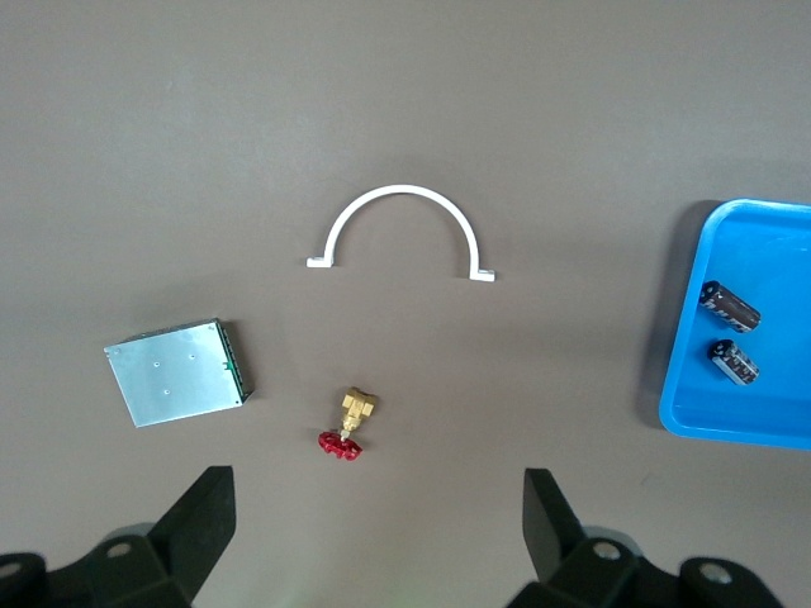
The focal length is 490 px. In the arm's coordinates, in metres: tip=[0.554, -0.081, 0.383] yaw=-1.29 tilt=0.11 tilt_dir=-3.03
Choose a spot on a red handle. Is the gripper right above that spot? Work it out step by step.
Red handle: at (345, 449)
Where the gripper would land: (406, 295)
Error right in the image ≈ -0.073 m
Error up in the image ≈ -0.171 m
Image right, in the arm's axes = (cos(yaw), sin(yaw)) = (cos(-1.29), sin(-1.29)) = (0.277, -0.961)
Image up, in the arm's axes = (-sin(yaw), cos(yaw)) = (0.961, 0.277)
Move = error right × image right + error up × image up = -0.073 × (0.277, -0.961) + (-0.171) × (0.961, 0.277) = (-0.185, 0.023) m
Target = tip + move = (0.554, -0.081) + (-0.185, 0.023) = (0.369, -0.058) m
Length of the move = √((-0.185)² + 0.023²) = 0.186 m
Lined up (within 0.02 m)? 0.186 ≥ 0.02, so no
